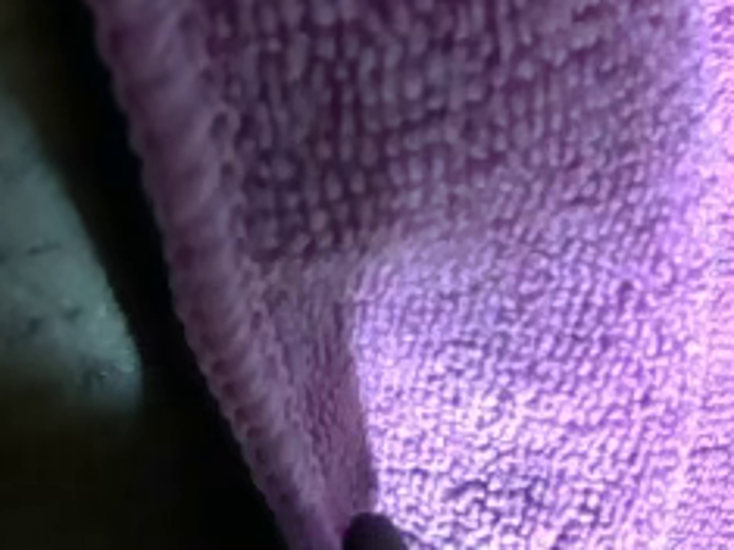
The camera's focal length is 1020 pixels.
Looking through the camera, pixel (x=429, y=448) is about 10.4 centimetres away.
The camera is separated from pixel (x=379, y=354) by 9.4 centimetres.
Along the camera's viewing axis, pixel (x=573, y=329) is 10.4 centimetres out.
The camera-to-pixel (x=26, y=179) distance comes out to 6.2 centimetres.
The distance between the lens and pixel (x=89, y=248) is 6.8 centimetres.
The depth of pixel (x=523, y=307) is 10.0 centimetres.
